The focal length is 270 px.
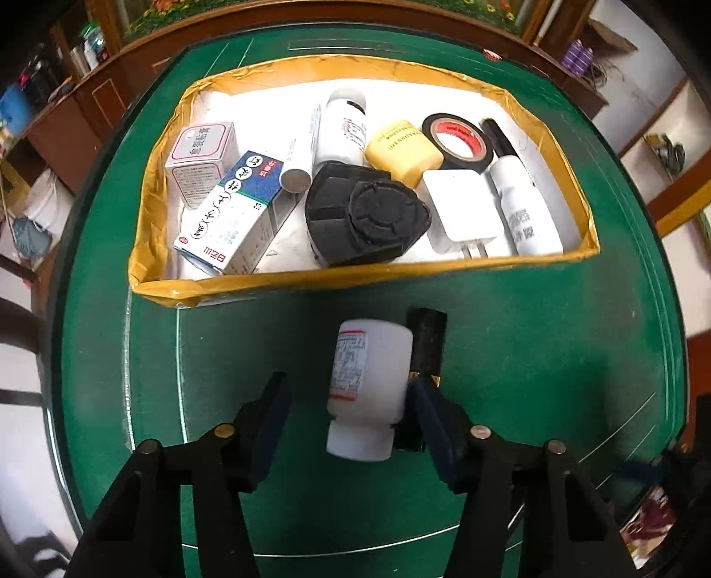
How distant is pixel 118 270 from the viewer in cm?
14.2

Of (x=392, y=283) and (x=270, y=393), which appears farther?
(x=392, y=283)

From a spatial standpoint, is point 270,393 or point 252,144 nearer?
point 270,393

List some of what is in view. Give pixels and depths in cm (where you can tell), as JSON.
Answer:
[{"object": "gold band", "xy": [435, 381]}, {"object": "yellow-taped box", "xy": [356, 280], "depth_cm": 11.6}, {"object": "white pill bottle", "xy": [369, 392], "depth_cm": 10.6}, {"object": "green table", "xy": [534, 355], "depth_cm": 15.2}]

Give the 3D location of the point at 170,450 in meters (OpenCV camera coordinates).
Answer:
(-0.056, 0.045, 0.061)

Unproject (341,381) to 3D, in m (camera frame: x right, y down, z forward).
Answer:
(-0.004, 0.031, 0.110)

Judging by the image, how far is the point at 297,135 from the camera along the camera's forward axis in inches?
4.71

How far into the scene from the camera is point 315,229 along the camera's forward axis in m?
0.131

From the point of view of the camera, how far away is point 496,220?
0.481 ft

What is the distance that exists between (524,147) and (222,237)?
0.844 ft

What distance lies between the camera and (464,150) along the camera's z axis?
0.603 ft

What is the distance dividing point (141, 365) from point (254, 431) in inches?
4.47

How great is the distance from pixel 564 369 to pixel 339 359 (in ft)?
0.548

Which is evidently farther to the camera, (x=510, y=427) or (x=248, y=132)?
(x=248, y=132)

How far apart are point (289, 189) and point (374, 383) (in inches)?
3.62

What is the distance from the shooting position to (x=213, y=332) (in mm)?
139

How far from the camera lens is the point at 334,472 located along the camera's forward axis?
12.4 centimetres

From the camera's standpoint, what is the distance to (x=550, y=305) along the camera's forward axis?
0.165 m
